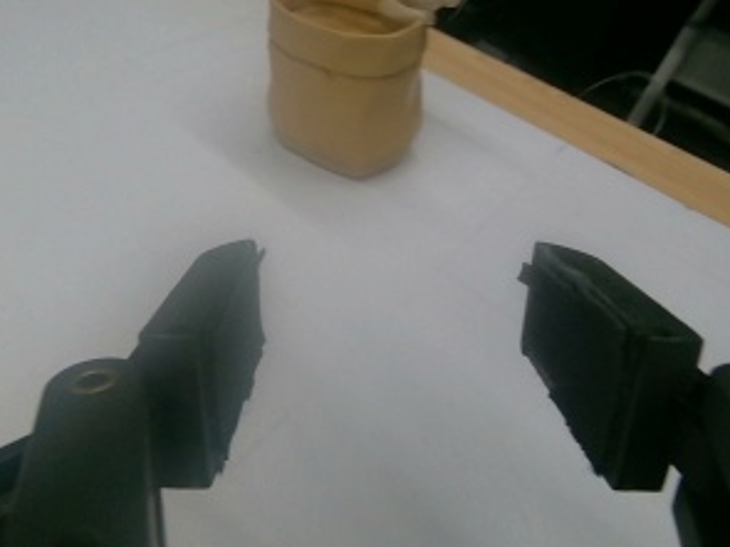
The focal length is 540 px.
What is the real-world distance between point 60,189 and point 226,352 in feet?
0.722

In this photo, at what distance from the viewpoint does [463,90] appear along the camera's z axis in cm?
36.9

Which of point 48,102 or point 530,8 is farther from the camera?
point 530,8

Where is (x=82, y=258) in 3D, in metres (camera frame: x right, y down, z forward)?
(-0.122, -0.006, 0.229)

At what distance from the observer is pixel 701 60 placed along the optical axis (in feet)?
4.515

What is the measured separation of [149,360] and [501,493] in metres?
0.158

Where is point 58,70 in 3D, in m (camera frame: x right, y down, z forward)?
(-0.184, -0.122, 0.314)

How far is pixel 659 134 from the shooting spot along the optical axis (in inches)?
64.30

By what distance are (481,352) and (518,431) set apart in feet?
0.118

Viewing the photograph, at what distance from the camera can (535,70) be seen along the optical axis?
1.739 m

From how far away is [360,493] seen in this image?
0.605ft

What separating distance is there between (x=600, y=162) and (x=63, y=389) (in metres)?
0.339

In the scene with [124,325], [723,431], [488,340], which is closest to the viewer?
[723,431]

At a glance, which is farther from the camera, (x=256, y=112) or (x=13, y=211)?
(x=256, y=112)

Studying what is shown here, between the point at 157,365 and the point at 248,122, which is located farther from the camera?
the point at 248,122

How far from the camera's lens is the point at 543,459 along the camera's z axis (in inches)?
8.01

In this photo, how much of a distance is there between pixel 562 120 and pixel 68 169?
1.087 feet

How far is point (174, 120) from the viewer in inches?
11.83

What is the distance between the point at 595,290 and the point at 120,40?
14.22 inches

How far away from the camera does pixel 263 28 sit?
38.5 centimetres

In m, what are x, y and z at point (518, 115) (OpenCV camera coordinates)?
(0.112, -0.116, 0.396)

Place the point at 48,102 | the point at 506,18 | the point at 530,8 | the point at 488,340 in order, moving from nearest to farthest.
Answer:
the point at 488,340 → the point at 48,102 → the point at 530,8 → the point at 506,18

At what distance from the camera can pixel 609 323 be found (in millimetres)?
79
